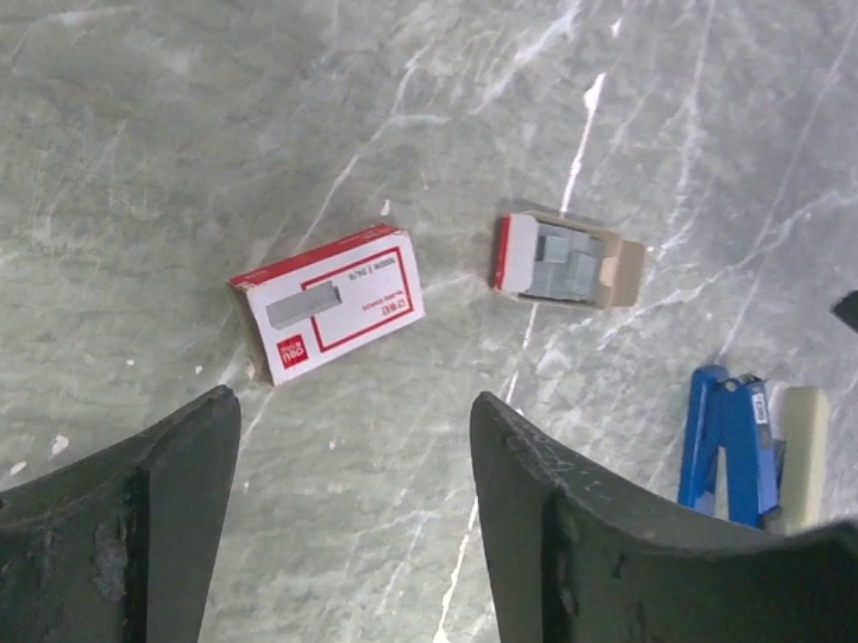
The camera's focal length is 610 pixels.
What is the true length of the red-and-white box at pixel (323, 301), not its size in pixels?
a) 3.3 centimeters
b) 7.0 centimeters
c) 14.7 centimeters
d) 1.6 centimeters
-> b
